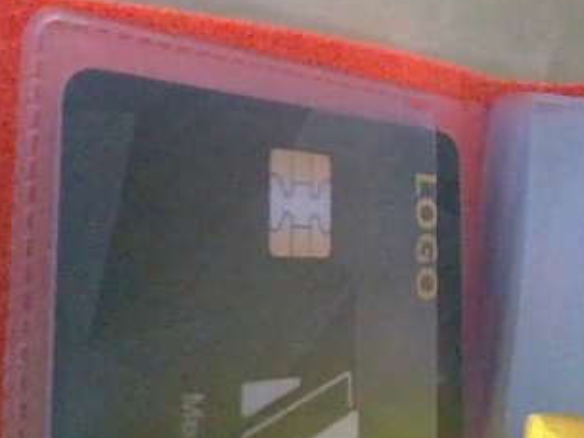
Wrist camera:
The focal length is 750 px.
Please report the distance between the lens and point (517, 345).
Approx. 95 mm
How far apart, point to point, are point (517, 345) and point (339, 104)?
Approx. 38 mm
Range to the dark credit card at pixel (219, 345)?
Approx. 75 mm
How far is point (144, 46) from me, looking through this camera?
Approx. 71 mm
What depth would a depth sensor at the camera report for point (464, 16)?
Approx. 110 mm
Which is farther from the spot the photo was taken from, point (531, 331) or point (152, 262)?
Point (531, 331)
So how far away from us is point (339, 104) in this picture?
Approx. 84 mm
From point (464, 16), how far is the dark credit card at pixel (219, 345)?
Approx. 64 mm
